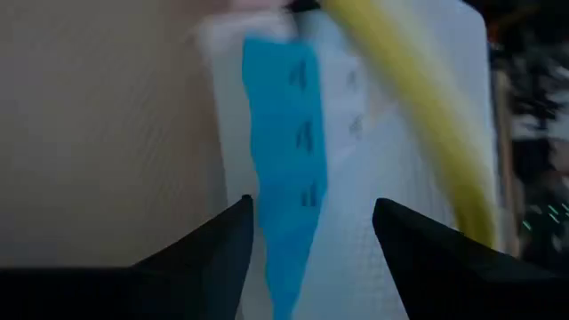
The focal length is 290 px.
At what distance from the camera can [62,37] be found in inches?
4.46

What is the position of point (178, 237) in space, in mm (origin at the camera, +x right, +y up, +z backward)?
(-54, -38, -143)

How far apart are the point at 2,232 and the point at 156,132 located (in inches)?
2.58

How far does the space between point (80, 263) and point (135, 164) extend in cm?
4.5

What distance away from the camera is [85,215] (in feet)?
0.377

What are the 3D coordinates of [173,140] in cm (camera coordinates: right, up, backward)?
(-5.7, 1.0, -14.6)

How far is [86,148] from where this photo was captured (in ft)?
0.384

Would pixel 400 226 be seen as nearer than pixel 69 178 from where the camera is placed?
Yes

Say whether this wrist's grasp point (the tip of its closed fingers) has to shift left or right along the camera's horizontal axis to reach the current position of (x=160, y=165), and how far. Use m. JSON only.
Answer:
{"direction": "left", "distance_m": 0.072}

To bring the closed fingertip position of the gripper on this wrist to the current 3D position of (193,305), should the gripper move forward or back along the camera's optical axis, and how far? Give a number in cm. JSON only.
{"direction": "back", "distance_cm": 5.3}

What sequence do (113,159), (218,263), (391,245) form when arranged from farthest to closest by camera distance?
(113,159) > (391,245) > (218,263)

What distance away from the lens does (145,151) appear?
13.5cm

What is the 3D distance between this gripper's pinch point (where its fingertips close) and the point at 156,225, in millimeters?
78

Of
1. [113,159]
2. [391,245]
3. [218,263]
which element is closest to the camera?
[218,263]

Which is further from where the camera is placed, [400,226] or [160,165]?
[160,165]

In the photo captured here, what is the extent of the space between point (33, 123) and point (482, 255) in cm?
14.8

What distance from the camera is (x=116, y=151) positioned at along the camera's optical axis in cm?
12.6

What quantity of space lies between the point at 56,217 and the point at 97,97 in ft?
0.166

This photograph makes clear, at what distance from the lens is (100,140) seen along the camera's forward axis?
12.1 centimetres

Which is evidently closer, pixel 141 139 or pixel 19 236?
pixel 19 236

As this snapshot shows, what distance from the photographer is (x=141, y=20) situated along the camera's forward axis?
0.137 m

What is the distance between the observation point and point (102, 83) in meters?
0.123

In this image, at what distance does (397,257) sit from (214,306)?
0.182 feet

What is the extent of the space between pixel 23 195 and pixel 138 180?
3.9 cm

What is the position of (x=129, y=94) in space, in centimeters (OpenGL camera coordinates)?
(-7.2, 3.0, -13.1)

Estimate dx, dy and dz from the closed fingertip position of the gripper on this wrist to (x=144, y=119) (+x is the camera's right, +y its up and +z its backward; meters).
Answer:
(-0.077, 0.038, -0.026)

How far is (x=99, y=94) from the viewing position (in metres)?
0.122
